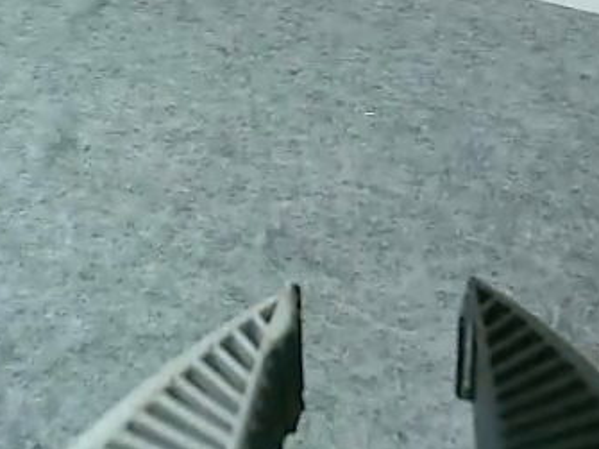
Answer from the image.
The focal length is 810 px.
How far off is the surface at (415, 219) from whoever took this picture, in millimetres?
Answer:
310 mm from the camera.
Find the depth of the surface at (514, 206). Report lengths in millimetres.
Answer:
Around 319 mm.
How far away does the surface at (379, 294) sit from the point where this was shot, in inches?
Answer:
I'd estimate 11.0 in.
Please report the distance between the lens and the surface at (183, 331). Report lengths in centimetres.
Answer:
That's 27.0 cm.
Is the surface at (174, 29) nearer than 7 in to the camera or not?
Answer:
No.
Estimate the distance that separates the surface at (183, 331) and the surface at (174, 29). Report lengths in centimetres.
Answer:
Roughly 18.0 cm in a straight line.
